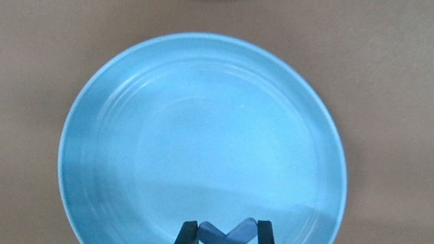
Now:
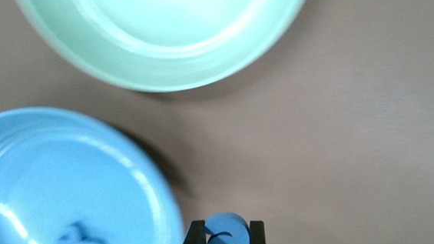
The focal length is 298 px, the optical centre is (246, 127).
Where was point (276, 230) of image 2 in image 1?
[433, 92]
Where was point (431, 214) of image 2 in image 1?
out of view
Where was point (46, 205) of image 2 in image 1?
[174, 162]
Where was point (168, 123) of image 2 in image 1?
[274, 18]
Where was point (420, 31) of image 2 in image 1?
out of view
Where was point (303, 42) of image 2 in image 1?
out of view
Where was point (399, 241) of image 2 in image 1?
out of view
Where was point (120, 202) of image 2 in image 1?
[251, 126]
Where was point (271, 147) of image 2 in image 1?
out of view
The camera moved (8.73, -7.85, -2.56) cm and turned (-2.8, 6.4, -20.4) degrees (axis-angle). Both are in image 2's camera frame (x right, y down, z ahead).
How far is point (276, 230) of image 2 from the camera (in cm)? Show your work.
In image 1: (433, 92)
Lens distortion: small
Without the rotation = (433, 92) rotated by (2.8, -6.4, 20.4) degrees = (393, 138)
Shift in x = 393 − 276 = 117 px
Pixels from centre = 393 − 246 = 147 px
Depth = (focal length × move right − pixels from centre × move ahead) ÷ shift = (298 × 8.73 − 147 × (-2.56)) ÷ 117 = (2601.54 − (-376.32)) ÷ 117 = 2977.86 ÷ 117 = 25.5 cm
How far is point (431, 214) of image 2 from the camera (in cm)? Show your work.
In image 1: out of view, so can't triangulate
Depth by eye ≈ 24.5 cm
